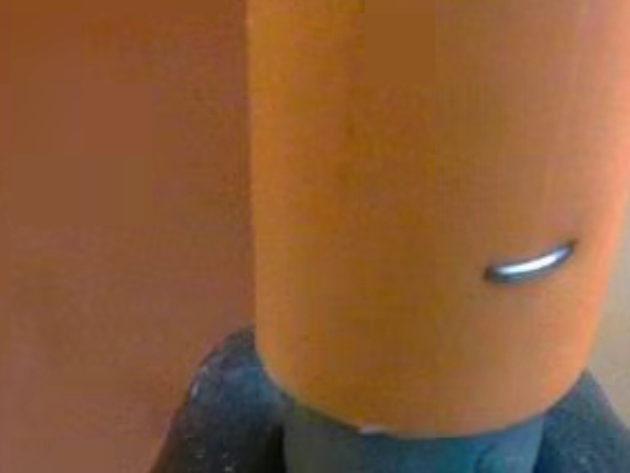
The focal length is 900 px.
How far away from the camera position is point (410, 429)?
0.193 feet

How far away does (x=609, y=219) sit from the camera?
6.1cm

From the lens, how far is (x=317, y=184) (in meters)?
0.06

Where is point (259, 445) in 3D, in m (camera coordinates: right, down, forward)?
(-0.004, 0.017, 0.071)

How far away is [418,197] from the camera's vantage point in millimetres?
59

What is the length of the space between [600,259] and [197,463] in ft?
0.11

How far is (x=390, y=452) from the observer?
60 millimetres

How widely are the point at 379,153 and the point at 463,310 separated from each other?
0.038 ft

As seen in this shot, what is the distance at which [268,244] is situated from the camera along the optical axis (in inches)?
2.43

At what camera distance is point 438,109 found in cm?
5.7

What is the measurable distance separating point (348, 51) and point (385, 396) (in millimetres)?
22

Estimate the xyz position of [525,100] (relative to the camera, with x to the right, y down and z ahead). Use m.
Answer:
(0.013, -0.008, 0.057)

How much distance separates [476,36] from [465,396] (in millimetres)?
22

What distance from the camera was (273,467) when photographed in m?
0.07

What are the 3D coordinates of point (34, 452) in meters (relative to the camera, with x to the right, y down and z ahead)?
(-0.271, 0.209, 0.849)

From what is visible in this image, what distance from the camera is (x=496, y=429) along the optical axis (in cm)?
6.0
